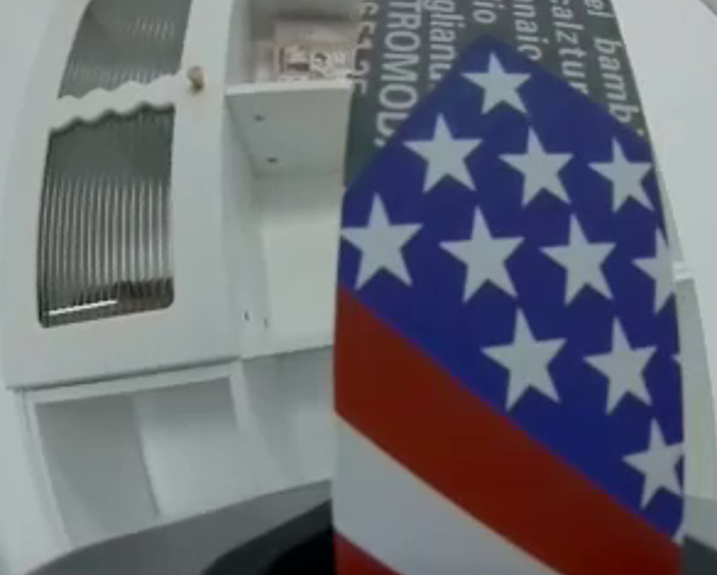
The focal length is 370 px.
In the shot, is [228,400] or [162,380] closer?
[162,380]

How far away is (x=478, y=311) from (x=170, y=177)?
1.438ft

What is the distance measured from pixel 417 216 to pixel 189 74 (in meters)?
0.46

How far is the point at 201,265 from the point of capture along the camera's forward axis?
393 millimetres

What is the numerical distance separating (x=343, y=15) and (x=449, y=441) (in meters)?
0.82

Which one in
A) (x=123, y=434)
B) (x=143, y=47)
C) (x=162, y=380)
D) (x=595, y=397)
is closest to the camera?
(x=595, y=397)

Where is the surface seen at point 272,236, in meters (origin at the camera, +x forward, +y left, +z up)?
(0.657, 0.151, 0.089)

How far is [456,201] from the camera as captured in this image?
6.4 centimetres

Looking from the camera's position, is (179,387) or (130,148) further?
(179,387)

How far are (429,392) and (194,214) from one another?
40.1 centimetres

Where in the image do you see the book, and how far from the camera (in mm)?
[500, 385], 57 mm

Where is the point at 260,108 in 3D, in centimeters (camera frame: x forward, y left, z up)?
(47.0, 13.5, 23.2)

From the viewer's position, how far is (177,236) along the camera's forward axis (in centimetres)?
39.3

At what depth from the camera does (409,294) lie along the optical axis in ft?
0.21

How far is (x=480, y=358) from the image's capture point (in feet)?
0.19

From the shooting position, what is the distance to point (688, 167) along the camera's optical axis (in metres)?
0.76

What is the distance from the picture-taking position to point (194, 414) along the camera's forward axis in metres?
0.61

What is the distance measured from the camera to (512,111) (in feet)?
0.21
